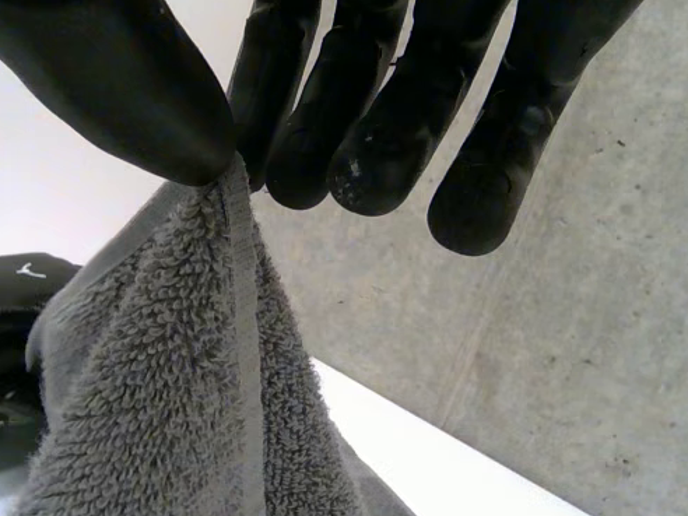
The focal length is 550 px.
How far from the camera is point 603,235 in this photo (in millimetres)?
684

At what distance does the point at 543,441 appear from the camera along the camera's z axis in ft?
2.317

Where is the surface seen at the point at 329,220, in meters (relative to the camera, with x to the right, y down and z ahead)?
(-0.025, -0.060, 0.881)

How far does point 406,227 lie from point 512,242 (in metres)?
0.152

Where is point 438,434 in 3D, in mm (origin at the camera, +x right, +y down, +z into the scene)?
(126, 238, 758)

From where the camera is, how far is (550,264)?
71.3 centimetres

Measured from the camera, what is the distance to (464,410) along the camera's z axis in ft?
2.485

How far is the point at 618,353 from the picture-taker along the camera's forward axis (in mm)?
671

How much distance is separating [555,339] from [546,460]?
15.2 centimetres

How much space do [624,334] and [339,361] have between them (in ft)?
1.285

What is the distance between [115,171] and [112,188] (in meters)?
0.028

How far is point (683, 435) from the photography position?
635mm

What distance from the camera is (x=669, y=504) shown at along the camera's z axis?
2.097 feet

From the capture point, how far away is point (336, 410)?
711 mm

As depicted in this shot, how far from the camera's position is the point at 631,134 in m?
0.674

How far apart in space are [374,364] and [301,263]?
203 mm

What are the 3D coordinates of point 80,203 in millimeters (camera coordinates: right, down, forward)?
(-419, -87, 842)

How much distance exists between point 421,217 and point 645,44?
337 millimetres
